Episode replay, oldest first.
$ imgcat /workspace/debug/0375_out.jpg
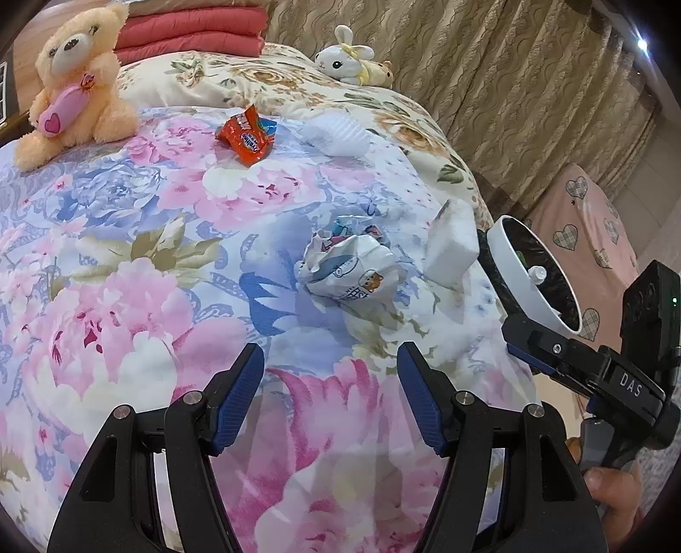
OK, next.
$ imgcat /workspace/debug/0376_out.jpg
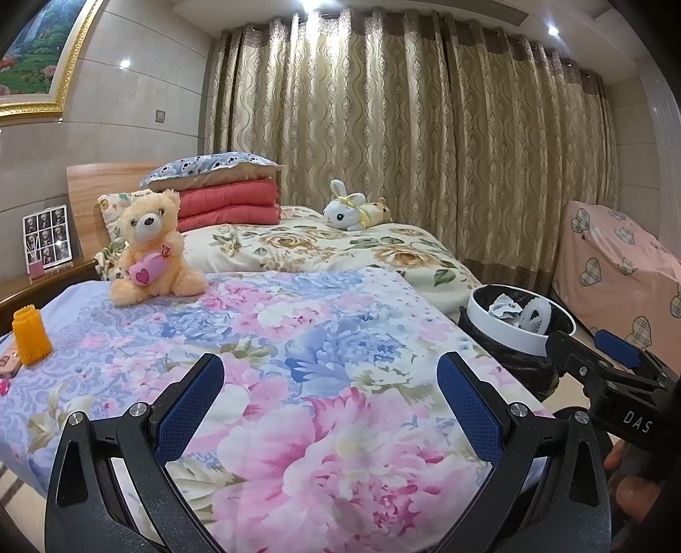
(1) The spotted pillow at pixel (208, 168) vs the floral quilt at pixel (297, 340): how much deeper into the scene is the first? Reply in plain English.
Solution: Around 58.2 cm, I think.
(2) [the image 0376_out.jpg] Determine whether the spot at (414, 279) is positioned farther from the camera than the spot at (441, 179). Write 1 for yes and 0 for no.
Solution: 0
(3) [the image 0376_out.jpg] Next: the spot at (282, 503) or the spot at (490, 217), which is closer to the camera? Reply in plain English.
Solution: Closer: the spot at (282, 503)
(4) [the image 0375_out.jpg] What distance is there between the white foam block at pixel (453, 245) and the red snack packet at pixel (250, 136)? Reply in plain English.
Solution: Around 22.5 cm, point to point.
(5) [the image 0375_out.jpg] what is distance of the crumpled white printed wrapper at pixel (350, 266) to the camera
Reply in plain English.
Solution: About 14.3 cm.
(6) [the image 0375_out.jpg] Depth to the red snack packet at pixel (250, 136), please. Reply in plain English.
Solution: I'd say 24.1 cm.
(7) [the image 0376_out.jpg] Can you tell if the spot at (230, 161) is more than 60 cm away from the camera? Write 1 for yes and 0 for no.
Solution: 1
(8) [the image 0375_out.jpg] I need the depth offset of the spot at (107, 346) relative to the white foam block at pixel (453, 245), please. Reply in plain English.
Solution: Roughly -8.0 cm.
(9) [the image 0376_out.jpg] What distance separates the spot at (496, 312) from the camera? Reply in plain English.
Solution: About 29.9 cm.
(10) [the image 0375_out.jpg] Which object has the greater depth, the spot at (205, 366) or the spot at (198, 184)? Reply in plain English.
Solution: I think the spot at (198, 184).
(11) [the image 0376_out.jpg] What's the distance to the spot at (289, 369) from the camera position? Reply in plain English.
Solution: It's about 26.9 cm away.
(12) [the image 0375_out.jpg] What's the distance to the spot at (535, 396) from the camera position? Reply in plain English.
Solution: It's 17.1 cm away.
